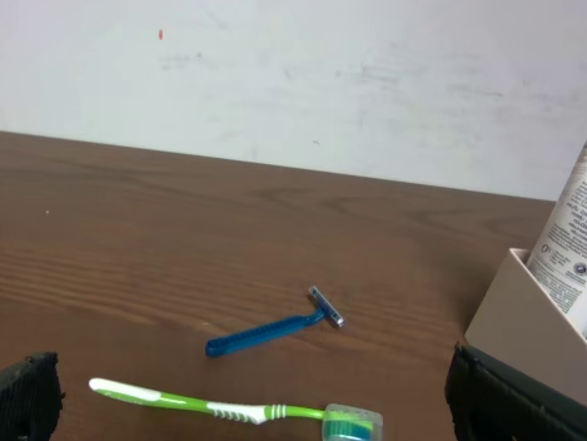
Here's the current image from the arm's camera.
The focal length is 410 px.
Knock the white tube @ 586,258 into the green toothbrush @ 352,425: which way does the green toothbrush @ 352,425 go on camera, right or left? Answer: left
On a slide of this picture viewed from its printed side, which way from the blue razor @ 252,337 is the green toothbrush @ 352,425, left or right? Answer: right
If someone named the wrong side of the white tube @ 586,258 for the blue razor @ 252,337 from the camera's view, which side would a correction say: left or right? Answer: left
